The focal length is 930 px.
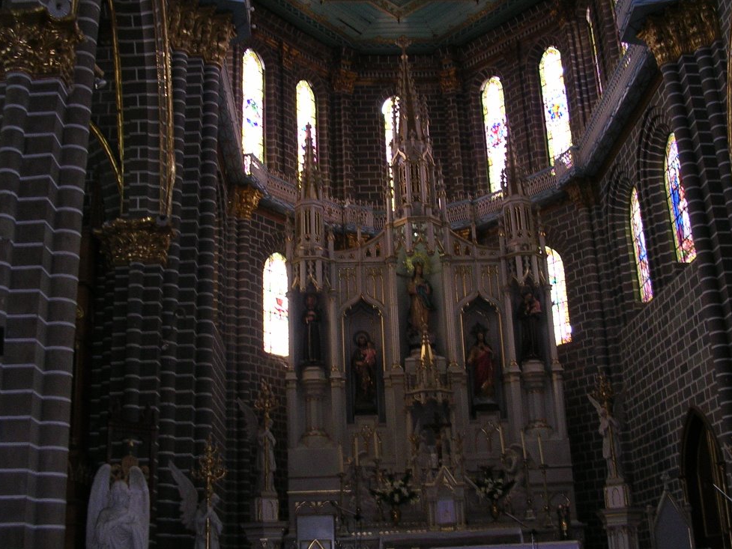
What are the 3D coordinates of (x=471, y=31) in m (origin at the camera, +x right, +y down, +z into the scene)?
(3.64, -8.36, 31.88)

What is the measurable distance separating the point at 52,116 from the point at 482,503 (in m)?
14.3

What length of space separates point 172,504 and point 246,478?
8.42 metres

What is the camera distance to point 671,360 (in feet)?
68.8

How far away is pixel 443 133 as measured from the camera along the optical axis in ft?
105

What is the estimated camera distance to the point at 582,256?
26.1 metres

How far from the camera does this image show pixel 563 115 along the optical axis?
28.8 meters

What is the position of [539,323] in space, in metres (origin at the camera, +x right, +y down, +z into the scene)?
(4.61, 1.29, 24.57)

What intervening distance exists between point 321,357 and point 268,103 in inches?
366

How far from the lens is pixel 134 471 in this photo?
1224cm

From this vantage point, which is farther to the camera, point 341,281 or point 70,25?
point 341,281

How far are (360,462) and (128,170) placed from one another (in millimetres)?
9911

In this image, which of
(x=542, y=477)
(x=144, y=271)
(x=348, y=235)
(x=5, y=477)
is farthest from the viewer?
(x=348, y=235)

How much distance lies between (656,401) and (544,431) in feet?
9.63

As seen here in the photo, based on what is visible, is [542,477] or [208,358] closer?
[208,358]

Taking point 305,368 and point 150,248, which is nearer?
point 150,248

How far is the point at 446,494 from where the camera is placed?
1955 centimetres

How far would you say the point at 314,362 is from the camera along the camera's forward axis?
24.0 m

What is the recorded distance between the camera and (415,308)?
81.8ft

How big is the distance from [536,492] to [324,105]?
1534 cm

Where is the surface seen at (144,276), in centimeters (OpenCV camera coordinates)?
(-390, 4, 1630)

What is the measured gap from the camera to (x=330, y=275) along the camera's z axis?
2497cm

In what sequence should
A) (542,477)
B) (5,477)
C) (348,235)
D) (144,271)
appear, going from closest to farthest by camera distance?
(5,477) < (144,271) < (542,477) < (348,235)
